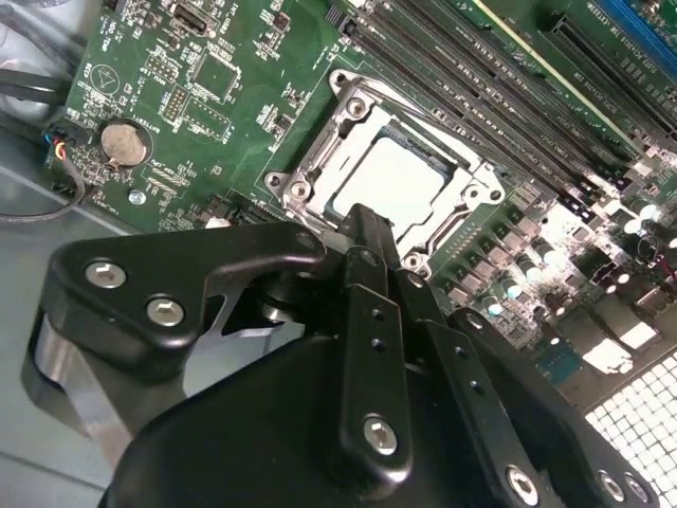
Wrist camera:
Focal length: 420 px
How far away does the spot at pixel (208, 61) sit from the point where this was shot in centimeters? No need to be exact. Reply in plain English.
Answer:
The spot at pixel (208, 61) sits about 18 centimetres away.
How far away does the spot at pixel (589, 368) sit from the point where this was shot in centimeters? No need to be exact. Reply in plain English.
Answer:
The spot at pixel (589, 368) sits about 25 centimetres away.
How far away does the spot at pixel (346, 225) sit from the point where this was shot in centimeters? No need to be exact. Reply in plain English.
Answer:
The spot at pixel (346, 225) sits about 15 centimetres away.
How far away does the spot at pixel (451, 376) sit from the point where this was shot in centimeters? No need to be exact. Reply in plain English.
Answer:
The spot at pixel (451, 376) sits about 8 centimetres away.
